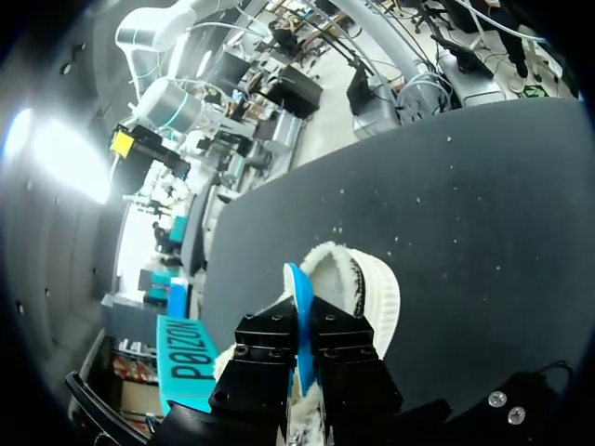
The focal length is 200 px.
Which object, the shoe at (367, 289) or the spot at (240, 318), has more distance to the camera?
spot at (240, 318)
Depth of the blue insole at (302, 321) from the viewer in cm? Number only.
9.3
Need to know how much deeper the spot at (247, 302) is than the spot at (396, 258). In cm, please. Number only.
17.3
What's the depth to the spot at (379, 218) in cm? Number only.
16.5
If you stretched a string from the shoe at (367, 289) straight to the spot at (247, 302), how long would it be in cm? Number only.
26.1
